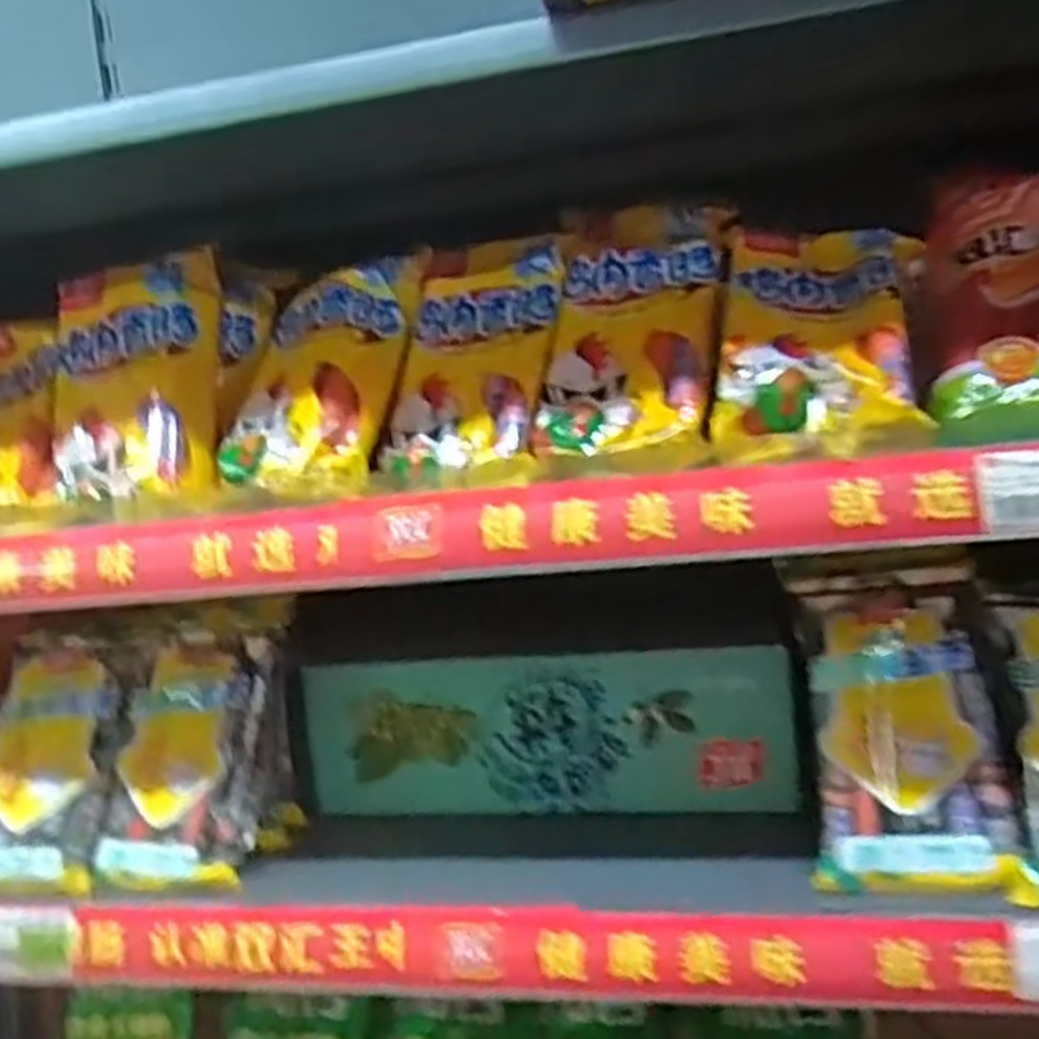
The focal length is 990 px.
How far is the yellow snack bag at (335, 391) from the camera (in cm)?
66.1
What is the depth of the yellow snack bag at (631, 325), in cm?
63.5
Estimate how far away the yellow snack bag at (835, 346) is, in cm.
59.2
